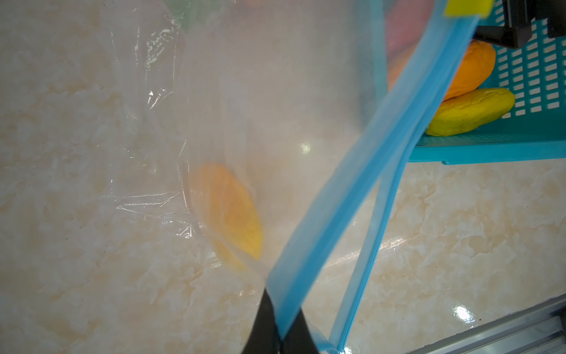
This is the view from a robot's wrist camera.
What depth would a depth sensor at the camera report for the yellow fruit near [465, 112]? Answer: 0.232m.
